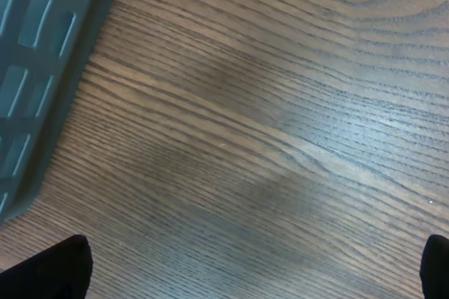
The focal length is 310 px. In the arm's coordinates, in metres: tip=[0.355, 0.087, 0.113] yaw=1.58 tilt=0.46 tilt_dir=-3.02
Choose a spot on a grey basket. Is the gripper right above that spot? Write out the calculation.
Grey basket: at (24, 12)
Going straight down, the gripper lands at: (260, 191)
Offset right in the image ~ -0.103 m
Offset up in the image ~ 0.090 m
Image right, in the arm's axes = (cos(yaw), sin(yaw)) = (cos(1.58), sin(1.58)) = (-0.009, 1.000)
Image up, in the arm's axes = (-sin(yaw), cos(yaw)) = (-1.000, -0.009)
Move = offset right * image right + offset up * image up = -0.103 * (-0.009, 1.000) + 0.090 * (-1.000, -0.009) = (-0.089, -0.104) m
Target = tip + move = (0.355, 0.087) + (-0.089, -0.104) = (0.266, -0.017) m
Distance to move = sqrt((-0.089)**2 + (-0.104)**2) = 0.137 m
Lined up (within 0.02 m)? 0.137 >= 0.02, so no
